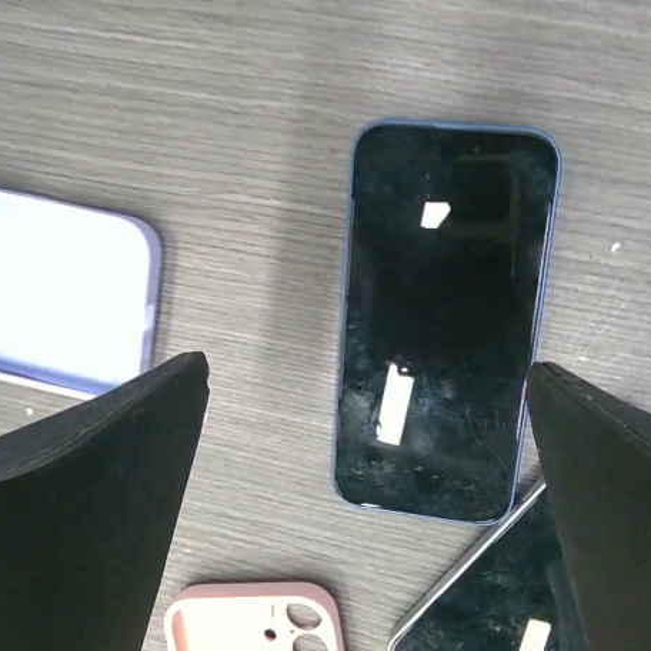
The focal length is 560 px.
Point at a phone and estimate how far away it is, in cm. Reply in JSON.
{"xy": [453, 200], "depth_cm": 19.1}
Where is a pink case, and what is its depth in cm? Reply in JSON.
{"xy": [212, 616], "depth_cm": 24.3}
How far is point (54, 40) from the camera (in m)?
0.210
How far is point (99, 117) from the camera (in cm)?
21.3
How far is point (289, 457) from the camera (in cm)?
22.8
